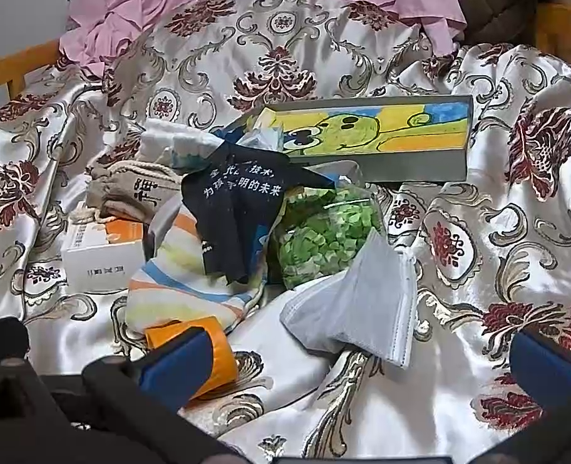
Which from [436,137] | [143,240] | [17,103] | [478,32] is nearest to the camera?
[143,240]

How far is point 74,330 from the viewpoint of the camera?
1.075 ft

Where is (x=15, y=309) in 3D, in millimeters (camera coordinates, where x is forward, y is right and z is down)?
(351, -238, 66)

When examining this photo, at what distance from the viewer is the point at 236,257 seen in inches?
13.58

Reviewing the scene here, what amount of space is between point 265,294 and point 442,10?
759mm

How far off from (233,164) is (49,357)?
210 mm

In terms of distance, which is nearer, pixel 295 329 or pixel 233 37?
pixel 295 329

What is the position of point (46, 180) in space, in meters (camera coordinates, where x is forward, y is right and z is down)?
(0.538, -0.309, -0.063)

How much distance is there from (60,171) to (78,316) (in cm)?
32.4

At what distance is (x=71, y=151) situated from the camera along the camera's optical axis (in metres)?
0.62

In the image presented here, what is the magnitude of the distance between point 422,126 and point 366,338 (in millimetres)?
463

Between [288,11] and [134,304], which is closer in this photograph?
[134,304]

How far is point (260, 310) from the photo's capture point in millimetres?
337

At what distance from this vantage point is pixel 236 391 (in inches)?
10.57

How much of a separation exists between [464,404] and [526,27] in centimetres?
81.8

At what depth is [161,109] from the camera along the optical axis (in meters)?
0.78

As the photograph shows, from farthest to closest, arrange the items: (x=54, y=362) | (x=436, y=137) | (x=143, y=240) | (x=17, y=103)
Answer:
(x=17, y=103) > (x=436, y=137) > (x=143, y=240) > (x=54, y=362)

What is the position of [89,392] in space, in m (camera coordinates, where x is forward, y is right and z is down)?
(0.083, -0.040, 0.032)

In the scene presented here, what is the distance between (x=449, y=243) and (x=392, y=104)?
0.39 m

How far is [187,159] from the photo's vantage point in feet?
1.44

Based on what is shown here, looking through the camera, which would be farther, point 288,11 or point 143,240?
point 288,11

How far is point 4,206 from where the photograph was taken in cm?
45.0

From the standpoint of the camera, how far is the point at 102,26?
3.568 feet
